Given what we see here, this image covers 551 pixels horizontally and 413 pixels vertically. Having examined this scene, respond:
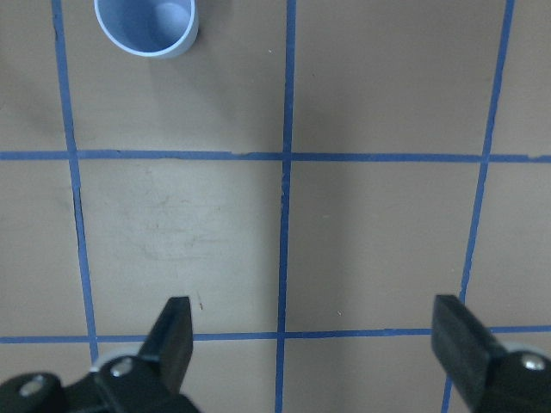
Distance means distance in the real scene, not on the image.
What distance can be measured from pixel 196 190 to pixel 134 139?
87 mm

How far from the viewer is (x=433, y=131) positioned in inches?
18.41

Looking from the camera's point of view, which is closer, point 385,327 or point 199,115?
point 199,115

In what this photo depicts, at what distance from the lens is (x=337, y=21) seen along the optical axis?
42.7 cm

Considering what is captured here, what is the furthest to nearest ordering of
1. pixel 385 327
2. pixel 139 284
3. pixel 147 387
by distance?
pixel 385 327
pixel 139 284
pixel 147 387

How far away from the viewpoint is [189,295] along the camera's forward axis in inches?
19.74

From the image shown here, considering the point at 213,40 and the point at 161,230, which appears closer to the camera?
the point at 213,40

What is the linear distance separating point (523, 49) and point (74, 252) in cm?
56.7

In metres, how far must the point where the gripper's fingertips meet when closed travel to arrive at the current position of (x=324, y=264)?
0.349

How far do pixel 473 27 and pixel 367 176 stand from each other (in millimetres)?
198

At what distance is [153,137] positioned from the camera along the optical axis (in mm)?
446

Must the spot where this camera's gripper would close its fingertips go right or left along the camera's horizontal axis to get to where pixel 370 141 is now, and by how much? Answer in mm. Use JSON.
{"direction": "right", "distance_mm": 90}

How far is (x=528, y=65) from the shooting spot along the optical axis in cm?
45.5

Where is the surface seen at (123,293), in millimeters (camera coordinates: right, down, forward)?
(-195, 109, 494)

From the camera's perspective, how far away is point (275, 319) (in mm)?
520

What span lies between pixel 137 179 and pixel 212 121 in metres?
0.108

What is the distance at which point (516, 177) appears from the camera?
0.491 m

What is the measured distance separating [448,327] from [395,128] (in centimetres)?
36.5

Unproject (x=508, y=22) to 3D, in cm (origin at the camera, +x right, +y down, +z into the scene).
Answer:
(24.8, -20.1, 44.0)

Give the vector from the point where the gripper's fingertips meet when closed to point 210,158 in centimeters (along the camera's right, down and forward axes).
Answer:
(-9.3, -9.1, 29.8)

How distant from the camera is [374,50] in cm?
43.8

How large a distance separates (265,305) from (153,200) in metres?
0.190

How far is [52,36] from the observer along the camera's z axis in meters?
0.411

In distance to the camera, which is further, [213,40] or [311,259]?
[311,259]

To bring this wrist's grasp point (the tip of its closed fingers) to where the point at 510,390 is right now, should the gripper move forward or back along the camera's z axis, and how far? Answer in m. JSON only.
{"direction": "back", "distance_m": 0.072}

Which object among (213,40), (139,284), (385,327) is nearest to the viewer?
(213,40)

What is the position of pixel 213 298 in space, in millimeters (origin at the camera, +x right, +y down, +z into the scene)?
(-87, 118, 505)
